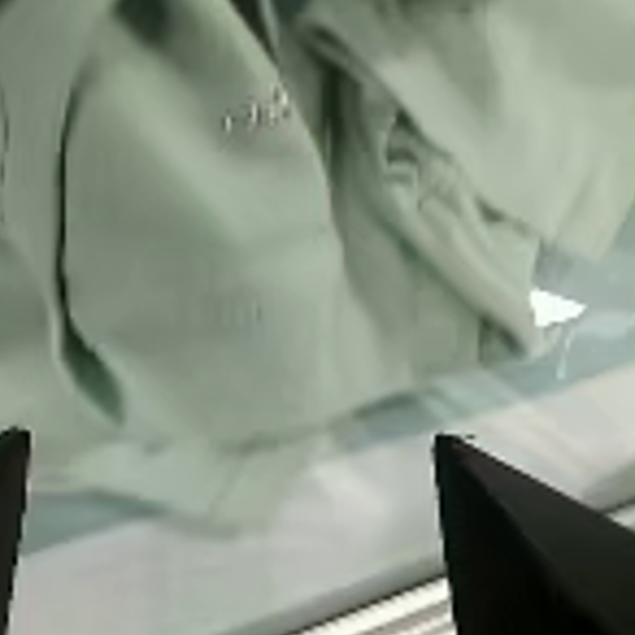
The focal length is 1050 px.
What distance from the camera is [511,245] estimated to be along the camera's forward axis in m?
0.293

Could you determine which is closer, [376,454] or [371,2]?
[371,2]

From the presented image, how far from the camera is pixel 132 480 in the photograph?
0.883 feet

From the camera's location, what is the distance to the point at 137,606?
288 mm

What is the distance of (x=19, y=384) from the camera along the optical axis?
0.788 feet

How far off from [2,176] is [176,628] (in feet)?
0.492

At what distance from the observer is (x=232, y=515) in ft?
0.954

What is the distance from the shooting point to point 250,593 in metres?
0.308

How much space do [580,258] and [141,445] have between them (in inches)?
5.71

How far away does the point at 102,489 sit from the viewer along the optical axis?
0.265 m

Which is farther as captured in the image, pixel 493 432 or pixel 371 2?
pixel 493 432

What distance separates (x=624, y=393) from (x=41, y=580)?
0.661ft

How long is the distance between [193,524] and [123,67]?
5.18 inches

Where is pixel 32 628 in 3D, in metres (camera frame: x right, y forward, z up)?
(-0.076, 0.274, -0.083)

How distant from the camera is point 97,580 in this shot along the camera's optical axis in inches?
10.91

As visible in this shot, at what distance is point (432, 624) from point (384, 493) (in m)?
0.062

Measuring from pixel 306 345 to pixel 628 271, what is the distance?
0.406 ft

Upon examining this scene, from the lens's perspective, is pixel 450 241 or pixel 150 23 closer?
pixel 150 23

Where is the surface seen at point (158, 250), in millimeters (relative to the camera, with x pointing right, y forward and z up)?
(-36, 233, 15)

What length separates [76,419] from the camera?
25.2 cm

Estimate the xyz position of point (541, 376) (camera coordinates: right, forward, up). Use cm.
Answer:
(7.0, 33.4, -1.8)
